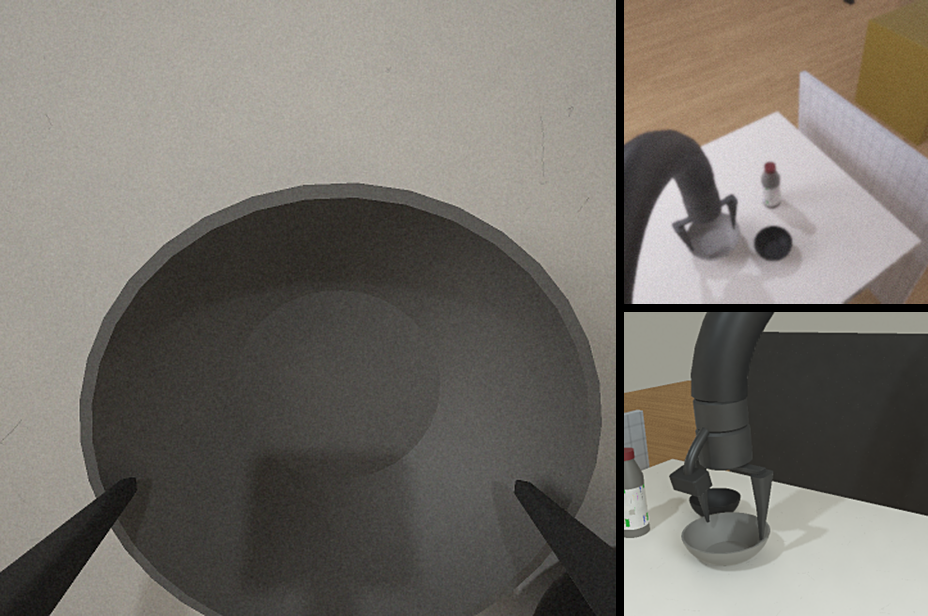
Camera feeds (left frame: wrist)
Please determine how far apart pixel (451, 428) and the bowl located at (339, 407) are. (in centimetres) 3.8 cm
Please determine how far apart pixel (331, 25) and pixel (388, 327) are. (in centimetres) 8.9 cm
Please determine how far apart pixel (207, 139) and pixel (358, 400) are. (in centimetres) 9.6 cm
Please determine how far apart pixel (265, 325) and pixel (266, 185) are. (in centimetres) 4.4 cm
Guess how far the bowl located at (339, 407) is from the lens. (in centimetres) 13.4 cm
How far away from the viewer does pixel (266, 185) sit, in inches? 4.8 in
